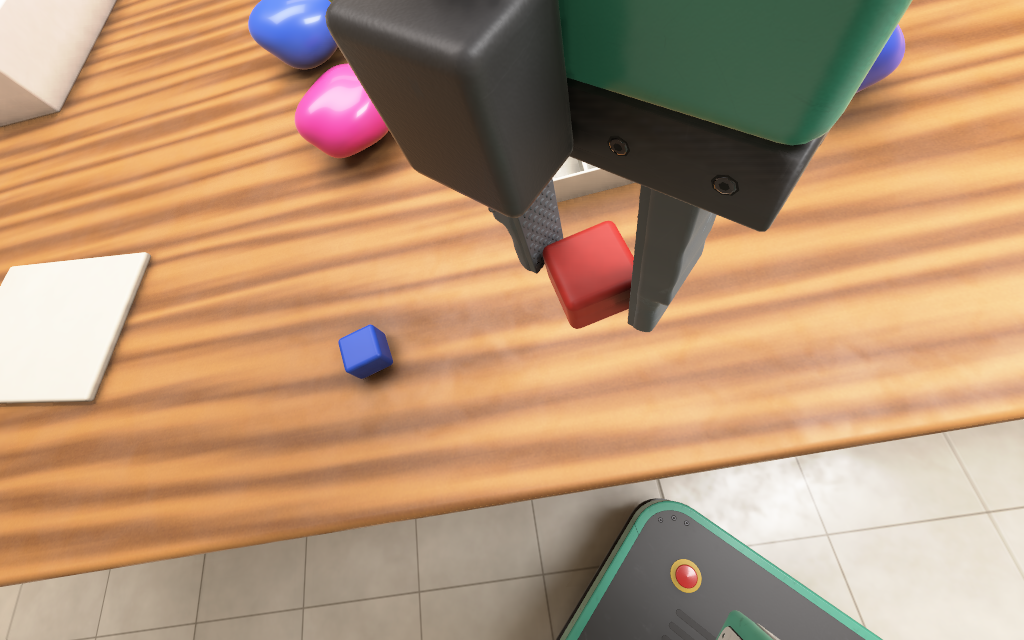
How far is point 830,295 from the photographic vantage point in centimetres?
33.3

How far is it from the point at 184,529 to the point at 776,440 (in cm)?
49.5

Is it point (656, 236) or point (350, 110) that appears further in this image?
point (350, 110)

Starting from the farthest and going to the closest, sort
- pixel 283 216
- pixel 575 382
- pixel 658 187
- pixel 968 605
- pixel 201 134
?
1. pixel 968 605
2. pixel 201 134
3. pixel 283 216
4. pixel 575 382
5. pixel 658 187

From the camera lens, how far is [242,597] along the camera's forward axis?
106.3 centimetres

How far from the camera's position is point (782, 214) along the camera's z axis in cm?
36.7

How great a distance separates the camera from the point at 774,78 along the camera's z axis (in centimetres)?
5.2

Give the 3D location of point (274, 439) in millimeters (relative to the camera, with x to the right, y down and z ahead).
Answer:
(-218, 110, 386)

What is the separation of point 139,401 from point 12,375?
0.594 feet

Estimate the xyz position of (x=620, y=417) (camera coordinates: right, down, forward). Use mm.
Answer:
(86, 77, 331)

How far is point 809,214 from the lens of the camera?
1.188ft

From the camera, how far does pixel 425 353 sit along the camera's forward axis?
0.387 meters

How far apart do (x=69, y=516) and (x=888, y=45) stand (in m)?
0.823

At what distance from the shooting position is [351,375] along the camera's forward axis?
1.295 feet

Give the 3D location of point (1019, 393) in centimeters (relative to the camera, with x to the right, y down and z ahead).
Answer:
(34.4, 5.0, 28.5)

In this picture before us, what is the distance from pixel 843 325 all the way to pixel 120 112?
3.206ft

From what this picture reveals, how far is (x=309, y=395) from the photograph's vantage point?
0.396m

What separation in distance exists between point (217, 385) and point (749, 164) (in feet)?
1.625

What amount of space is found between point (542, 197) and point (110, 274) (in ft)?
1.939

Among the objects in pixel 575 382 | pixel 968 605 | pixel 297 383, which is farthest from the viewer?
pixel 968 605

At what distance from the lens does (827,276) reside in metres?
0.339

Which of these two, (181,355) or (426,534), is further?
(426,534)

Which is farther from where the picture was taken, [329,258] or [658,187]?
[329,258]
